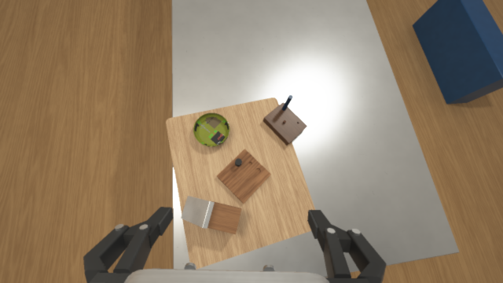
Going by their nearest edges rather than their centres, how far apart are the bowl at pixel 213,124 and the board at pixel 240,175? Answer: About 0.043 m
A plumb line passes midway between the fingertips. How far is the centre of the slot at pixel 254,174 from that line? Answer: About 0.080 m
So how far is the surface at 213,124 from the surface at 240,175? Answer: About 0.135 m
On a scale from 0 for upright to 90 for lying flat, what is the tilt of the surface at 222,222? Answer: About 90°
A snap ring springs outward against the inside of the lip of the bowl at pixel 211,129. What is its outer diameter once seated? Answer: About 0.078 m
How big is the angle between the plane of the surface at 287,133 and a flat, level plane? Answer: About 1°
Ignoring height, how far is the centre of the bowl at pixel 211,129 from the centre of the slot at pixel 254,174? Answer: About 0.137 m
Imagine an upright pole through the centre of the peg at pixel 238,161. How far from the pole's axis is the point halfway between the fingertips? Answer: About 0.092 m
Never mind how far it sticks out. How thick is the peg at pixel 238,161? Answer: About 0.014 m
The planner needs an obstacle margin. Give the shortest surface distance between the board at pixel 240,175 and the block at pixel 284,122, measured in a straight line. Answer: About 0.079 m
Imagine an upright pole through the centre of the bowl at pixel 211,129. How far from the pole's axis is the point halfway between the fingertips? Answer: About 0.174 m
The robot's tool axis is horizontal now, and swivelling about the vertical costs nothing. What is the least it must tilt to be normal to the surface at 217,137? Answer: About 89°
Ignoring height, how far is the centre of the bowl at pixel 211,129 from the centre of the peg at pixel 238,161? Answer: About 0.096 m
